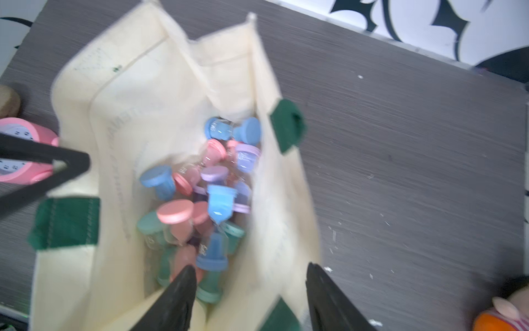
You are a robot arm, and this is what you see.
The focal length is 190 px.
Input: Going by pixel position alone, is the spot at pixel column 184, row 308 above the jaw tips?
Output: no
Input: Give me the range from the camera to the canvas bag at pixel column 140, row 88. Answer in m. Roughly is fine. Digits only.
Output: 0.20
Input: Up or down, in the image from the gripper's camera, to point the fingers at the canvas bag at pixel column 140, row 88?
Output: up
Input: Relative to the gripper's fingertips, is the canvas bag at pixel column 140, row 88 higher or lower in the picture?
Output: higher
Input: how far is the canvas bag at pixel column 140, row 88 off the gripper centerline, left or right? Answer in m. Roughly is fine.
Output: left 0.13
